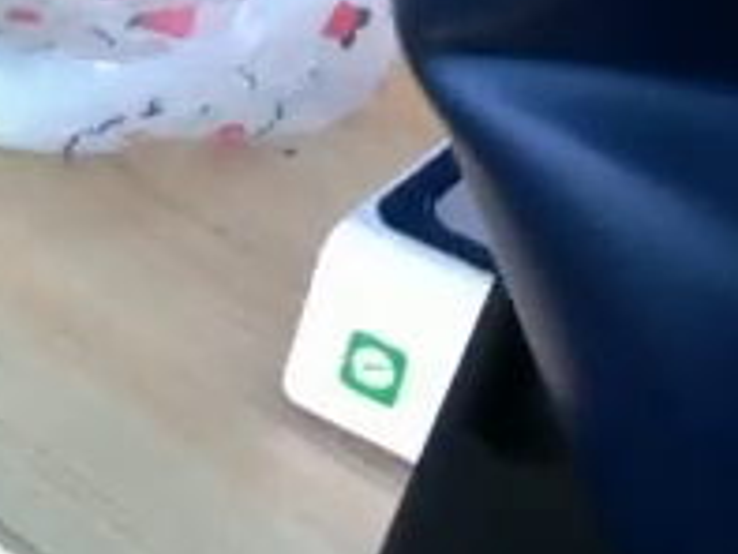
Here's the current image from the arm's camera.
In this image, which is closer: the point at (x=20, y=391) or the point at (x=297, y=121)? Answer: The point at (x=20, y=391).
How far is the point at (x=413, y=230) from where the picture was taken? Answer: Approximately 13.2 inches.
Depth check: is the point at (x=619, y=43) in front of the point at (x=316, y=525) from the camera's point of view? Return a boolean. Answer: True
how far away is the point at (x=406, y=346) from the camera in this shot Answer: Approximately 12.9 inches.
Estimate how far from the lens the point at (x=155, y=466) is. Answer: Approximately 13.2 inches.
